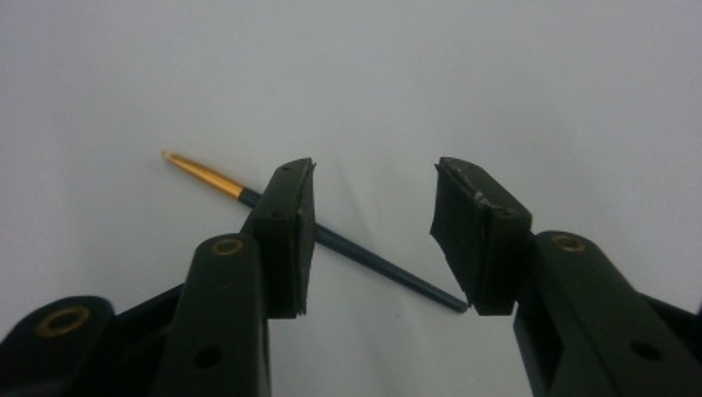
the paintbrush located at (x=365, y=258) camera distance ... 6 inches.
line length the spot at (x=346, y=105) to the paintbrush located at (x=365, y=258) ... 3 inches.
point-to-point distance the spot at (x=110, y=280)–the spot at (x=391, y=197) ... 5 inches.
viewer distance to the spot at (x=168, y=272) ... 6 inches.
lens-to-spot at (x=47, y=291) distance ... 6 inches.
